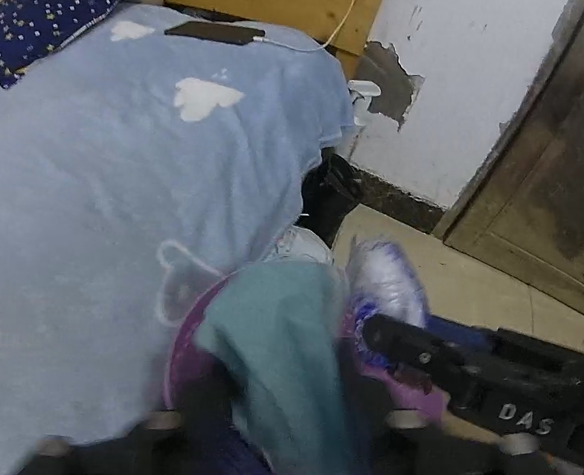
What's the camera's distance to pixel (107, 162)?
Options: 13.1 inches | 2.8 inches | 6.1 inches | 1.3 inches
13.1 inches

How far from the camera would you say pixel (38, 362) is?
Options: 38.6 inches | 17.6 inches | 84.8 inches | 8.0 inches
8.0 inches

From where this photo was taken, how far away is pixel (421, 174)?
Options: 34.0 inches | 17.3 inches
34.0 inches

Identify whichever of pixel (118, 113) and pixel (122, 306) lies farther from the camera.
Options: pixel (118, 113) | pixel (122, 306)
pixel (118, 113)

